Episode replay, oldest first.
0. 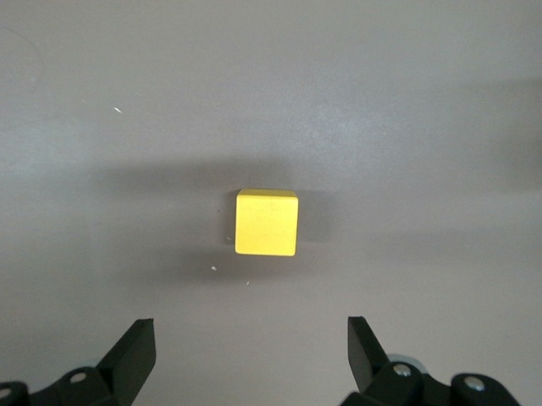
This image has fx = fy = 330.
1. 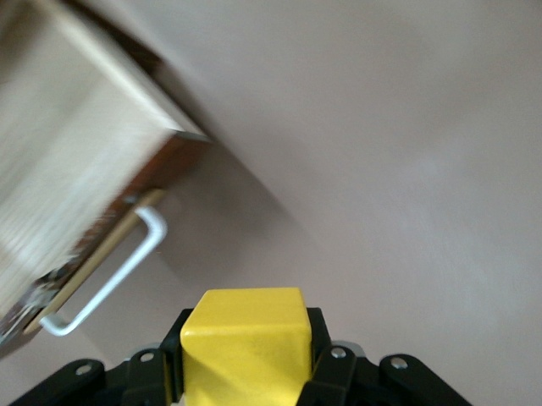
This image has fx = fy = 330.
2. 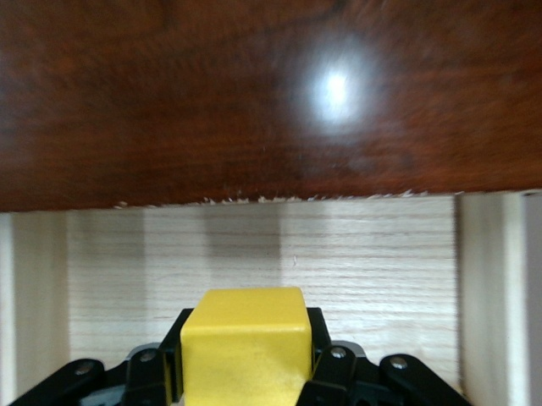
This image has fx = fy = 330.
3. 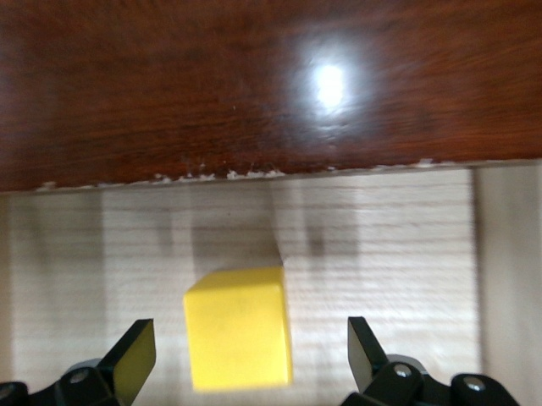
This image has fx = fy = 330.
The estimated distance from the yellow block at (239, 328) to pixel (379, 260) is 4 inches.
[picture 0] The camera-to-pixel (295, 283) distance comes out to 13 inches.
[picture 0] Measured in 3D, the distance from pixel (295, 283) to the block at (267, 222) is 4 inches.
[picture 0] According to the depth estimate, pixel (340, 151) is 12 inches from the camera.
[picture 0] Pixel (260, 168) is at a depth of 12 inches.
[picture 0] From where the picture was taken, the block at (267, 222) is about 10 inches away.
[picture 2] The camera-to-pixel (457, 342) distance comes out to 9 inches.
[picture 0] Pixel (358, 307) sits 13 inches from the camera.
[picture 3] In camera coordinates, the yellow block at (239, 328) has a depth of 6 inches.
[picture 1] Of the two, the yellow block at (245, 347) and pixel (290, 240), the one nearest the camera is the yellow block at (245, 347).
